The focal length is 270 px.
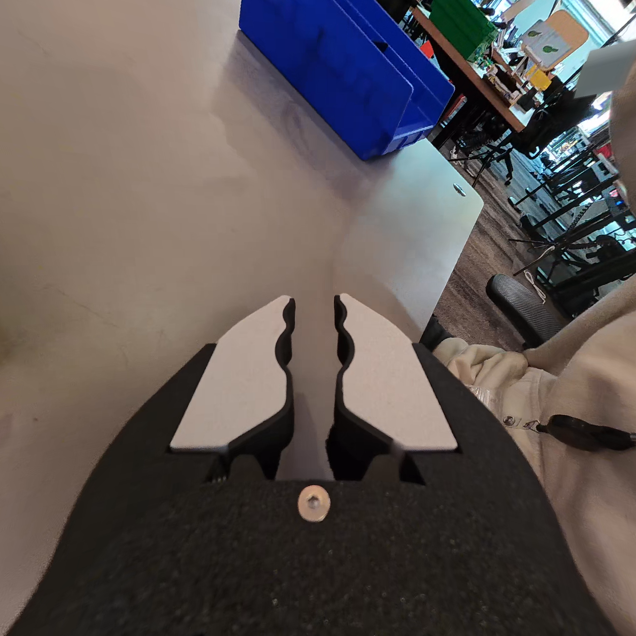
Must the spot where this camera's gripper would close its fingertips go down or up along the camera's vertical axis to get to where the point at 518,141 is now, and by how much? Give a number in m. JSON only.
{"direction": "up", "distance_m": 2.028}

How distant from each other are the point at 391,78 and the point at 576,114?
3930mm

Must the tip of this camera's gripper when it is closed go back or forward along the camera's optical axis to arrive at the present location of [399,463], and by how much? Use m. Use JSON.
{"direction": "back", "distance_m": 0.080}

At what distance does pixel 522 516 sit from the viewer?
0.051m

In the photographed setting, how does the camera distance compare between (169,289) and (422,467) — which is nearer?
(422,467)

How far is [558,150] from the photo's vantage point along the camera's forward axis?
14.085ft

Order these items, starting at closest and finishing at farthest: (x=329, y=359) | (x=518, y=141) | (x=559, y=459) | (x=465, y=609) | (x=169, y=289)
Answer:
1. (x=465, y=609)
2. (x=169, y=289)
3. (x=329, y=359)
4. (x=559, y=459)
5. (x=518, y=141)

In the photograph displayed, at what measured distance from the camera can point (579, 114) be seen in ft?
8.885

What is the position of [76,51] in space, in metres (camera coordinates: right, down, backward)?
(-0.205, -0.226, -0.227)

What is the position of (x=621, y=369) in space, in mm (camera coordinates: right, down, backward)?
(270, 45, -237)

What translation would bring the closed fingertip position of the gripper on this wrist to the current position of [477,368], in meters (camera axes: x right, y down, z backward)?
(0.218, 0.079, -0.221)

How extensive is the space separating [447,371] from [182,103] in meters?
0.337

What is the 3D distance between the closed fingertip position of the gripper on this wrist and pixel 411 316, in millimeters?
182

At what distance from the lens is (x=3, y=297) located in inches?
5.33

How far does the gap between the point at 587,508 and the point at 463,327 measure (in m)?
1.512

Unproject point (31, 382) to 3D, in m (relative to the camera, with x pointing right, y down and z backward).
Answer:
(-0.136, 0.031, -0.127)

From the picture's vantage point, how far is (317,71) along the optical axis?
358 mm

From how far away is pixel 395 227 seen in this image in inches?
14.12

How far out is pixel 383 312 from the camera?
0.273 metres

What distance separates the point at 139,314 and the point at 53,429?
0.223 ft

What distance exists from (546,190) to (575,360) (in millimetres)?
6018

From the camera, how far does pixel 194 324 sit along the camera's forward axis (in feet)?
0.578

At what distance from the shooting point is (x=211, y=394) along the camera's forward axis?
2.95 inches

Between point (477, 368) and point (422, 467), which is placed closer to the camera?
point (422, 467)

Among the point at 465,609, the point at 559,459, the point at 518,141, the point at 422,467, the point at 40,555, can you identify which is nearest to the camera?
the point at 465,609

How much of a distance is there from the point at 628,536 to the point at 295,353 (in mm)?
273

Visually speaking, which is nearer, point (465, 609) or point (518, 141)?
point (465, 609)
